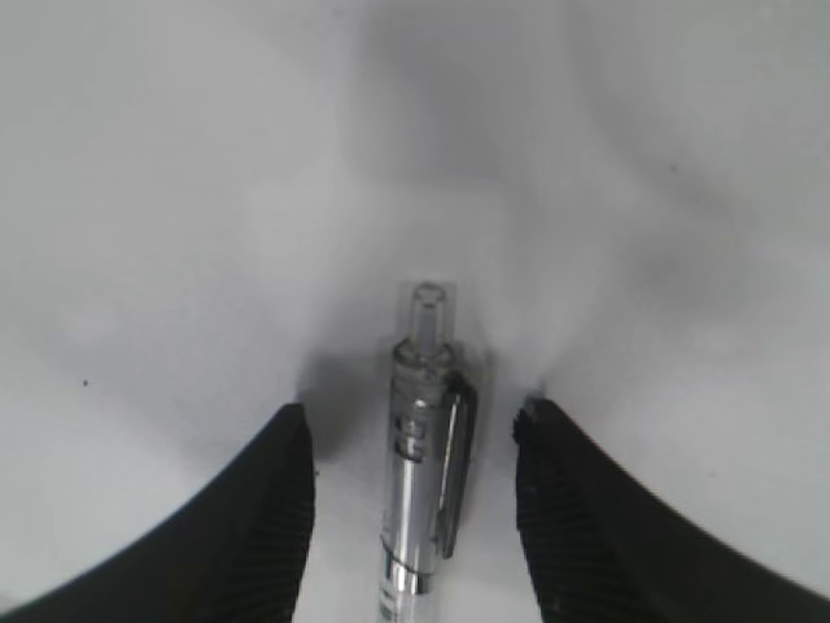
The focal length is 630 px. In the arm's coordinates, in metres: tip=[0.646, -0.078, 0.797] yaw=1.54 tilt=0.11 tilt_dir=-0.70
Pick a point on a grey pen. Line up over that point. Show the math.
Grey pen: pixel (422, 448)
Going straight down, the gripper lands at: (411, 420)
Offset right in the picture: about 0.002 m
Offset up in the picture: about 0.001 m
Picture right, in the arm's axes = (cos(yaw), sin(yaw)) = (cos(1.54), sin(1.54)) = (0.031, 1.000)
Picture up, in the arm's axes = (-sin(yaw), cos(yaw)) = (-1.000, 0.031)
Move = offset right * picture right + offset up * picture up = 0.002 * (0.031, 1.000) + 0.001 * (-1.000, 0.031) = (-0.001, 0.002) m
Target = tip + move = (0.646, -0.078) + (-0.001, 0.002) = (0.645, -0.076) m
Distance to move = sqrt((-0.001)^2 + 0.002^2) = 0.002 m
Lined up to begin with (within 0.02 m)? 0.002 < 0.02, so yes
